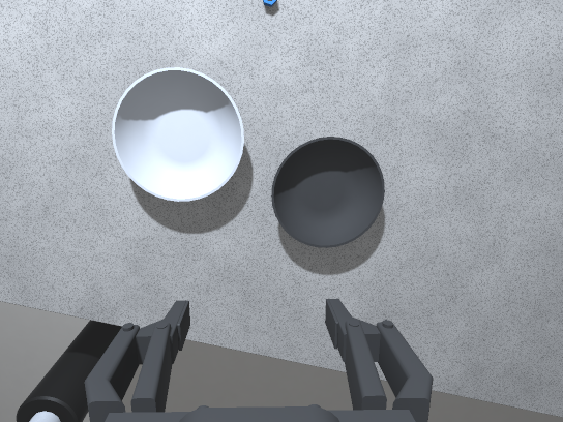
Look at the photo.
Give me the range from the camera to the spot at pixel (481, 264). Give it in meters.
Roughly 0.49 m.
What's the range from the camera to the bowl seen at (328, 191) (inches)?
That's 17 in.
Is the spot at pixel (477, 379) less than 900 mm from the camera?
Yes
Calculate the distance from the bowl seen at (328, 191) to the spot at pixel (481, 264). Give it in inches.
10 in or so.
